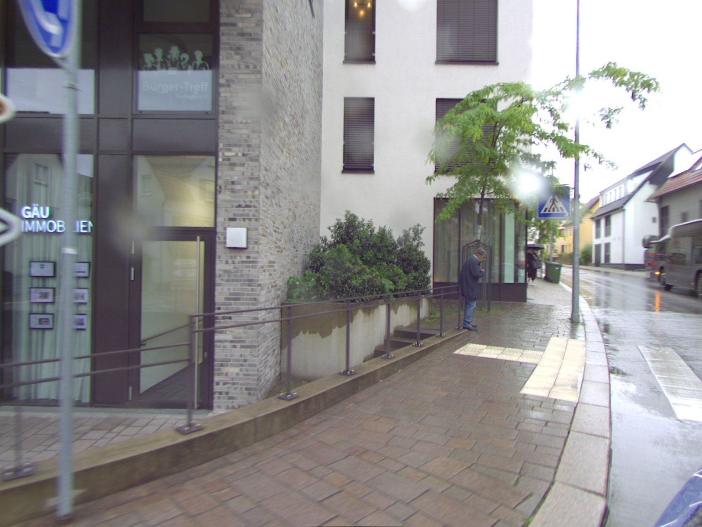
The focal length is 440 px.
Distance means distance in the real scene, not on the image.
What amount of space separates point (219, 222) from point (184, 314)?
2989 millimetres

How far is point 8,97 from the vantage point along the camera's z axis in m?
2.27

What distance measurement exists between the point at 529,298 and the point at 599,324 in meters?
4.54

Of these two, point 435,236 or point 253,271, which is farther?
point 435,236

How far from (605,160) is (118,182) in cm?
971

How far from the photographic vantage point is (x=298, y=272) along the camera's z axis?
9445 millimetres

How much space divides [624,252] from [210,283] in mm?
45708

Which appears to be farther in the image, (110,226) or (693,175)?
(693,175)

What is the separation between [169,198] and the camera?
24.8 ft

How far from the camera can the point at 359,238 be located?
1055 centimetres

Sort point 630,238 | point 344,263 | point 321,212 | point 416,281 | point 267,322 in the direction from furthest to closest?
point 630,238
point 321,212
point 416,281
point 344,263
point 267,322

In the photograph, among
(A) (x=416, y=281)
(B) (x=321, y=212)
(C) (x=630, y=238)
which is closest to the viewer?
(A) (x=416, y=281)

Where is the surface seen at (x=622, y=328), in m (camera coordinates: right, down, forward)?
(5.89, 1.36, 9.39)

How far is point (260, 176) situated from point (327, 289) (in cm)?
254

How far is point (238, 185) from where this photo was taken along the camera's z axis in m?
6.07

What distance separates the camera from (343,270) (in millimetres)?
8181

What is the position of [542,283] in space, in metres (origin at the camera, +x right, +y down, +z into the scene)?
(9.20, 0.92, 20.84)

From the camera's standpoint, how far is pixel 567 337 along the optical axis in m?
8.08

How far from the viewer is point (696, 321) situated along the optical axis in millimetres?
10218

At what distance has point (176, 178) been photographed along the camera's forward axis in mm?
7864

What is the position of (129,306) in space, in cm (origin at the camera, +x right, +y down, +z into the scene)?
(-315, 59, 624)

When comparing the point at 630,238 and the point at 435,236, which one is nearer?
the point at 435,236

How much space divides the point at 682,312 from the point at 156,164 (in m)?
13.3
